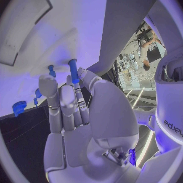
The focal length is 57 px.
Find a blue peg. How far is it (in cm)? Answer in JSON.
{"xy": [73, 71], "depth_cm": 11.4}
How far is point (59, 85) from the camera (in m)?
0.196
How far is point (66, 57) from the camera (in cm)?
10.4
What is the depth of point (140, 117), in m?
0.302
